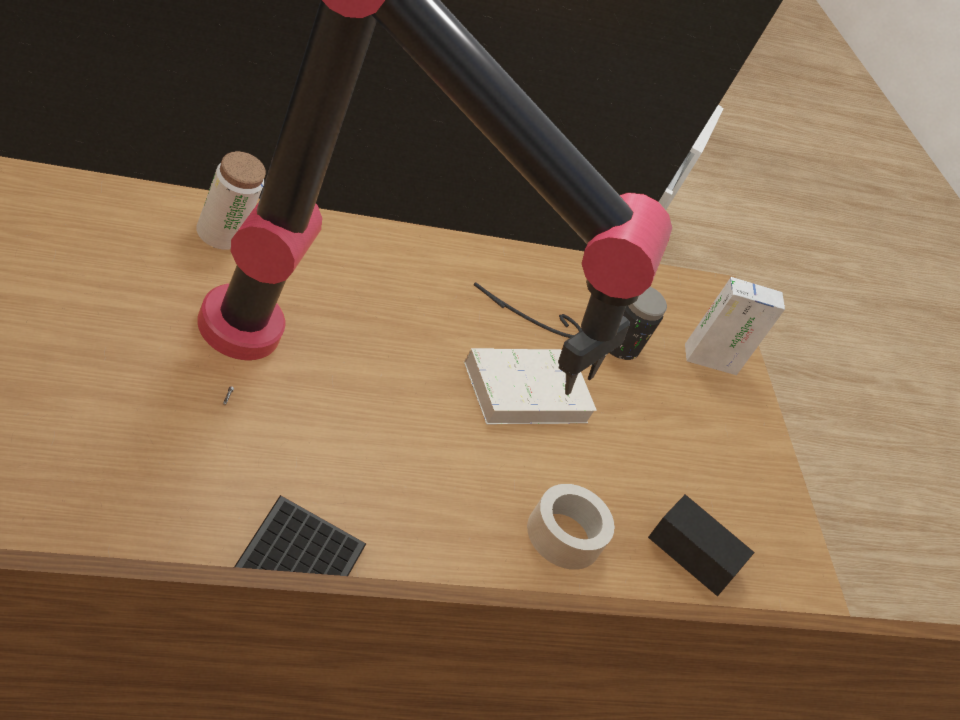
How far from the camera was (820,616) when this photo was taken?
5.717 feet

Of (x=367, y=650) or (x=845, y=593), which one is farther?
(x=845, y=593)

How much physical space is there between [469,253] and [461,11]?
0.42 meters

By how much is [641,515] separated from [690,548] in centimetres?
9.8

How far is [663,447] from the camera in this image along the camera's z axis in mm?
2582

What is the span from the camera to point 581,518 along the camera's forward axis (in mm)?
2410

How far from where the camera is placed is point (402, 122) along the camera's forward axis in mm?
2992

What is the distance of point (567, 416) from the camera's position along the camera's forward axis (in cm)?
252.7

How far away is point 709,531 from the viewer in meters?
2.43

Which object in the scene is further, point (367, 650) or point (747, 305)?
point (747, 305)

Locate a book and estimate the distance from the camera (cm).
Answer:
(526, 387), 251.0 cm

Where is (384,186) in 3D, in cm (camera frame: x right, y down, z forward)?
(-17.3, -31.5, 310.4)

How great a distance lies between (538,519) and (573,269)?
0.57 metres

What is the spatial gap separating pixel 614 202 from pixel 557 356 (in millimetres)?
533

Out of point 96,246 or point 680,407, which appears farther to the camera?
point 680,407

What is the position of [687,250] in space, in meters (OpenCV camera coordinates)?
(0.537, -0.284, 4.427)

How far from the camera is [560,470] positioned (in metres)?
2.47

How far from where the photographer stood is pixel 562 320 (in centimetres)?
267.8
